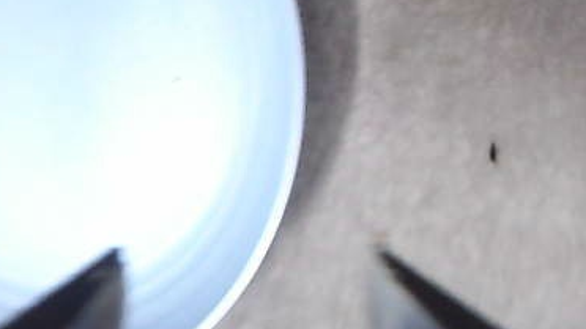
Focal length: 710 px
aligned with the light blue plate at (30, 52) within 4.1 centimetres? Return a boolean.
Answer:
False
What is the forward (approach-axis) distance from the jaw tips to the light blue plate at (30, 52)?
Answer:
Approx. 13.4 centimetres.
